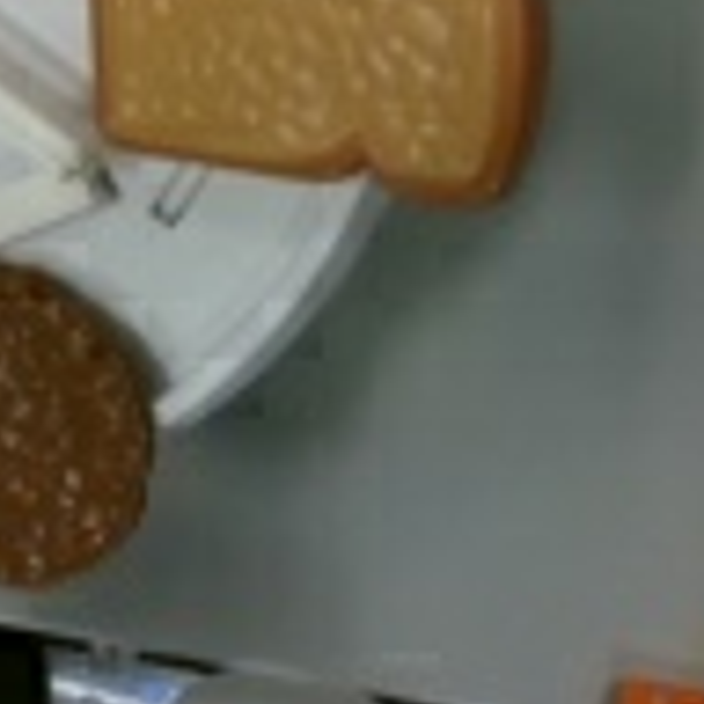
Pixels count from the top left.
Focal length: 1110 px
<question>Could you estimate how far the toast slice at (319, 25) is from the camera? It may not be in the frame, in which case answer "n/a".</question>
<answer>~18.3 cm.</answer>
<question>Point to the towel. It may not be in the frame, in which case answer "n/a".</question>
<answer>n/a</answer>
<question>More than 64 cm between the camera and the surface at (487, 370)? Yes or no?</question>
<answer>No.</answer>
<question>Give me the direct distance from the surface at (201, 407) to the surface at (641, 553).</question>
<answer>~15.5 cm.</answer>
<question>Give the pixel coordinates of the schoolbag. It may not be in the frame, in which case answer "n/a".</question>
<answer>n/a</answer>
